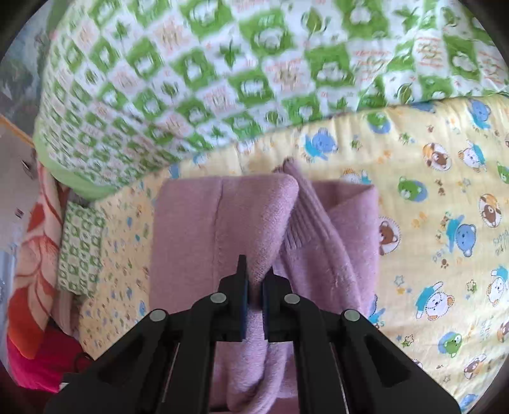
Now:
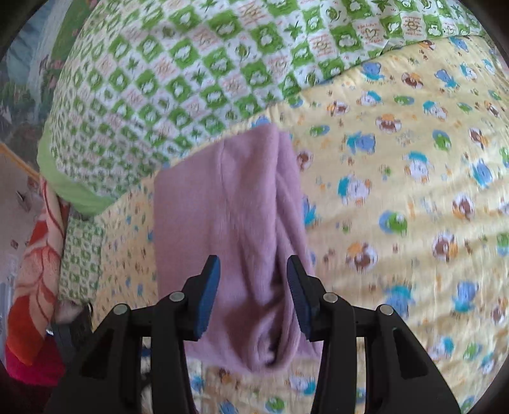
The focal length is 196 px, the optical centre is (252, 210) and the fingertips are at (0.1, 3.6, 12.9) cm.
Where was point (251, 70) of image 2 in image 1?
[324, 59]
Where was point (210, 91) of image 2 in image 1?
[246, 78]
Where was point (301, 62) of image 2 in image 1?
[397, 66]
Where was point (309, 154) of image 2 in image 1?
[395, 231]
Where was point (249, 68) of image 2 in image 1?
[321, 54]
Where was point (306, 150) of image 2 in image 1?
[391, 221]
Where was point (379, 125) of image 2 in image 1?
[482, 212]
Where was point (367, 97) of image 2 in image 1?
[471, 153]
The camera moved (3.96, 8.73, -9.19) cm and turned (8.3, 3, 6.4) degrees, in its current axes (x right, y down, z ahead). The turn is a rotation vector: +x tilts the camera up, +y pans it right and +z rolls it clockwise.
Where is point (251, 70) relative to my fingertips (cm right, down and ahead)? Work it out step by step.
Same point in image 1: (324, 59)
Lens distortion: too large to triangulate
Estimated depth: about 22.9 cm
Right of the camera: about -0.1 cm
Down from the camera: about -19.9 cm
From the fingertips = (right, down, depth) - fingertips = (-0.1, -19.9, 22.9) - (0.1, 3.6, 12.9) = (-0.2, -23.5, 10.0) cm
Between the fingers? no
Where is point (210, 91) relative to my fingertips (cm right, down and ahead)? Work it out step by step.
Same point in image 1: (246, 78)
Lens distortion: too large to triangulate
Estimated depth: about 26.1 cm
Right of the camera: about -6.6 cm
Down from the camera: about -18.6 cm
From the fingertips = (right, down, depth) - fingertips = (-6.6, -18.6, 26.1) - (0.1, 3.6, 12.9) = (-6.7, -22.2, 13.2) cm
Between the fingers? no
